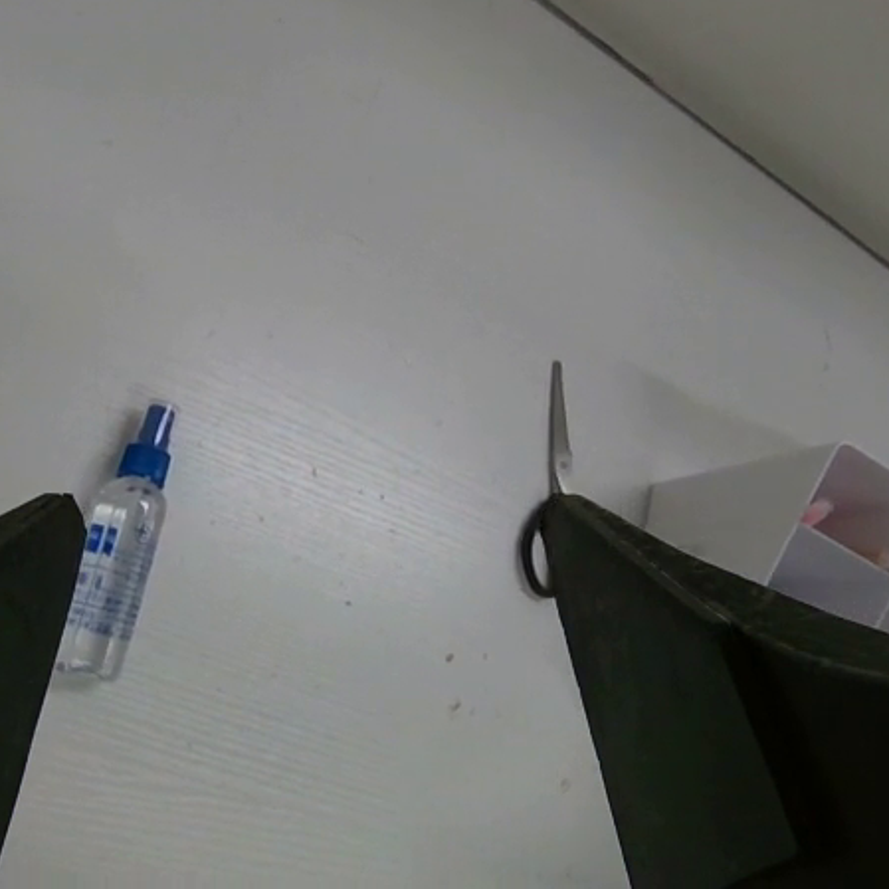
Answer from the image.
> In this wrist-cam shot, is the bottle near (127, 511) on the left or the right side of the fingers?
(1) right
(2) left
2
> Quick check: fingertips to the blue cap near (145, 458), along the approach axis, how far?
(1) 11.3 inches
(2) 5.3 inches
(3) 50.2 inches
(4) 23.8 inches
2
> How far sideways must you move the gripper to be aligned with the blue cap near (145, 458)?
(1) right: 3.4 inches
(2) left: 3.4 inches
2
